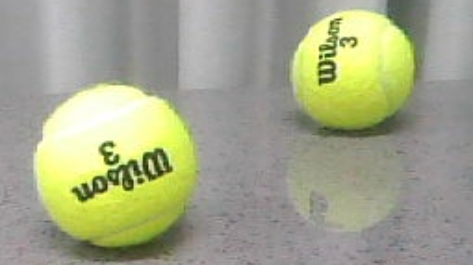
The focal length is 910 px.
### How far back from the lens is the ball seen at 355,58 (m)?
0.500 m

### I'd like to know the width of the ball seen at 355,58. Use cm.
6.7 cm

